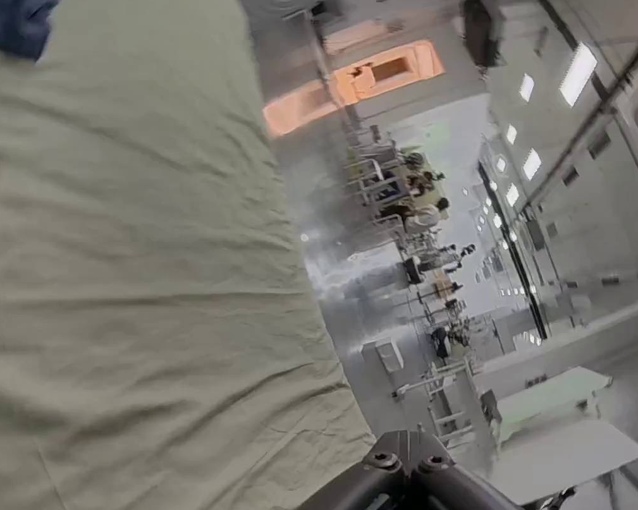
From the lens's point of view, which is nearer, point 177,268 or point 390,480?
point 390,480

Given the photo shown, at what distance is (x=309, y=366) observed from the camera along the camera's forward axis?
832mm

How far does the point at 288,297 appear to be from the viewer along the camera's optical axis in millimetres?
868

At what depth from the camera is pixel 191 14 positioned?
0.717 m

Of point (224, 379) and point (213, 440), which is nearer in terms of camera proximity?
point (213, 440)

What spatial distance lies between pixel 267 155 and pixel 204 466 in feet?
2.801

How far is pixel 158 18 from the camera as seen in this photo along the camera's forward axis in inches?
22.54

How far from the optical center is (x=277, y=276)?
849 mm

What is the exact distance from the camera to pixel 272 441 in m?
0.552

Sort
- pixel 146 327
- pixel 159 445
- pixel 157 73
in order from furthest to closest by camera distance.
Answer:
pixel 157 73 > pixel 146 327 > pixel 159 445

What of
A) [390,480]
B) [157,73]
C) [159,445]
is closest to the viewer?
[390,480]

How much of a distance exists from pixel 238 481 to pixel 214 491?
5.4 cm

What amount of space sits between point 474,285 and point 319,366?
291.56 inches

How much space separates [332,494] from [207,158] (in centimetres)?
70.1

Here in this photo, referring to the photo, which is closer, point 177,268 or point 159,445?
point 159,445

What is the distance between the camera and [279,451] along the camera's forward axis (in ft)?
1.825

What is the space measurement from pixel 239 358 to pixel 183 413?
0.584ft

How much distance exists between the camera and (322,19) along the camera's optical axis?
248.7cm

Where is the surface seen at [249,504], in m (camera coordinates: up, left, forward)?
(-0.337, 0.117, 0.420)

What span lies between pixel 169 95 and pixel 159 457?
1.842 ft

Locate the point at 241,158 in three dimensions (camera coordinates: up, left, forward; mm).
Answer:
(231, 194, 849)

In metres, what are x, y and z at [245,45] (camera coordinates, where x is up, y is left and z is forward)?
(0.681, 0.275, 1.064)

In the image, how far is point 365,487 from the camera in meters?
0.073
